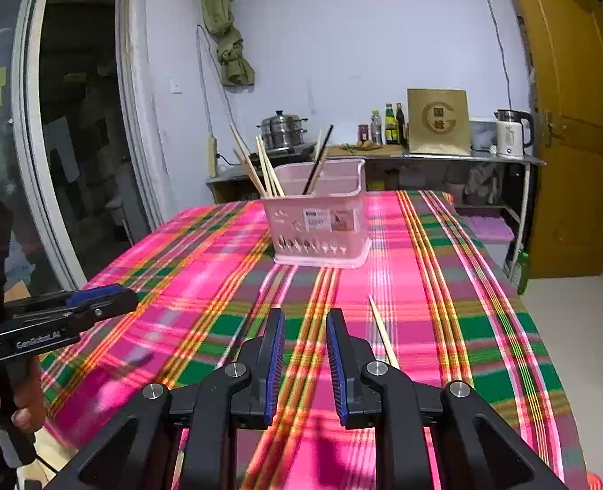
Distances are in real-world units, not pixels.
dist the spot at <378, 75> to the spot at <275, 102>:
69.6 cm
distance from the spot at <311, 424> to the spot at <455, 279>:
25.3 cm
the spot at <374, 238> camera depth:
46.0 cm
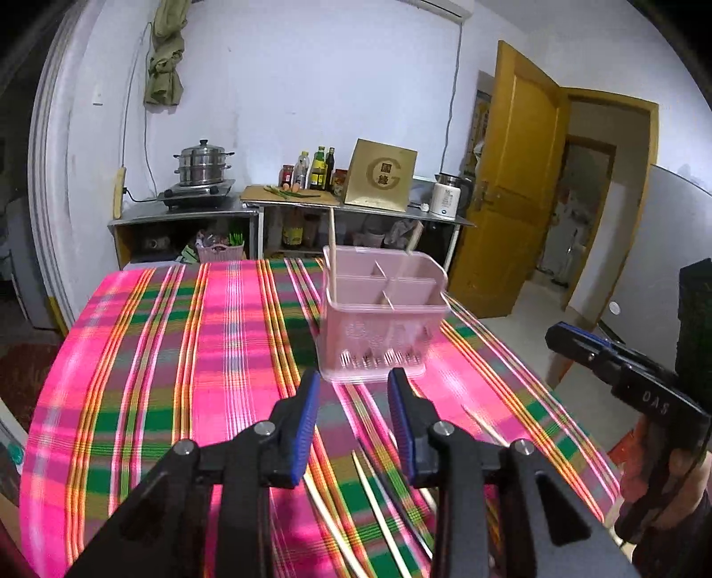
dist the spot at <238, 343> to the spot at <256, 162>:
134.1 cm
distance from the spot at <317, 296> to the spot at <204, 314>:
20.6 cm
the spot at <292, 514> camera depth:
18.3 cm
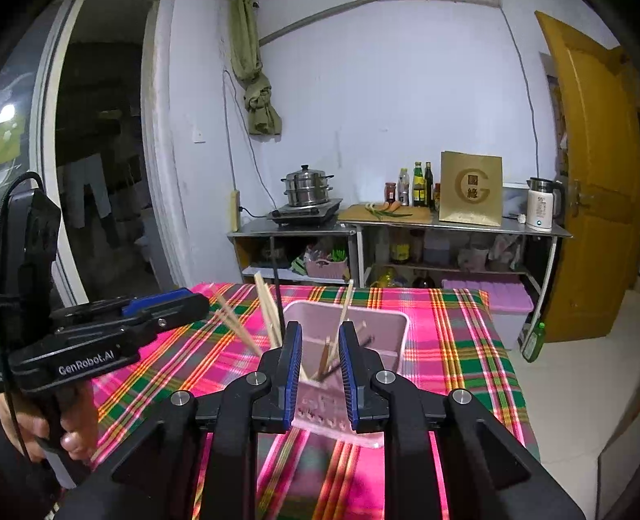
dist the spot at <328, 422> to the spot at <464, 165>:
103.0 cm
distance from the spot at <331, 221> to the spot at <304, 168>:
34.4 cm
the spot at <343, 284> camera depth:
128.8 cm
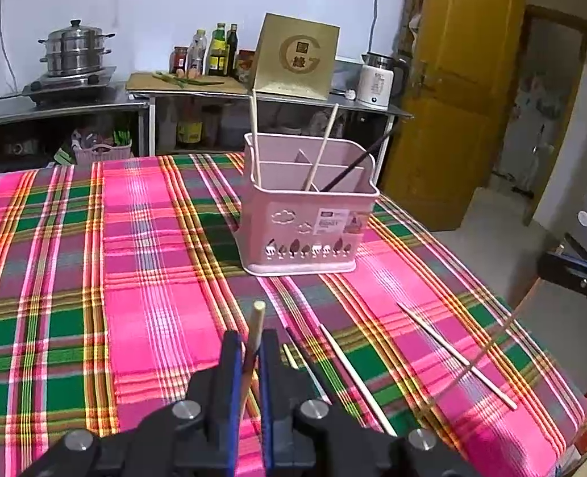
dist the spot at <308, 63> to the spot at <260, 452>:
126.8 cm
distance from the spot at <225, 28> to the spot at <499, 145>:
299.0 cm
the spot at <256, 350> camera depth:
11.3 cm
